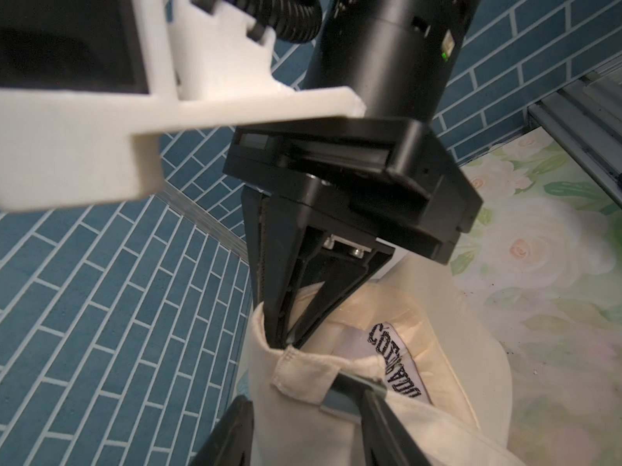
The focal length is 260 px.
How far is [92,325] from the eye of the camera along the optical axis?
455 mm

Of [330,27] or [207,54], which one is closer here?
[207,54]

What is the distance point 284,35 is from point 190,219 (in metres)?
0.703

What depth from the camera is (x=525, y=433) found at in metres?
0.273

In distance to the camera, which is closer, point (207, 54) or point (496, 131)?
point (207, 54)

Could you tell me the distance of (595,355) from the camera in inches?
10.95

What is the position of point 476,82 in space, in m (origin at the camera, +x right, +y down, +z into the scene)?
(0.295, -0.252, 0.492)

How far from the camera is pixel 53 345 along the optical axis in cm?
40.3

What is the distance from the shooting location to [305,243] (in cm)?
9.9

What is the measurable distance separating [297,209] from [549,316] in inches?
15.31

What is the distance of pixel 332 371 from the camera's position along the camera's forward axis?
0.311ft

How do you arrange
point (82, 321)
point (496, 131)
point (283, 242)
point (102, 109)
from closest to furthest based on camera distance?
point (102, 109) → point (283, 242) → point (82, 321) → point (496, 131)

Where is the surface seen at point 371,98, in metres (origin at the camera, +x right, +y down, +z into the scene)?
(0.020, -0.042, 0.091)

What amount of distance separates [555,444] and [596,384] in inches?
2.84

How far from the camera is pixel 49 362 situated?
39.1 cm

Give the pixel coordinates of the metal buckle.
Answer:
[345, 397]

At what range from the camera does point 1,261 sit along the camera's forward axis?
39.7 centimetres

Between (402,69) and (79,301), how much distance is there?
0.599 m
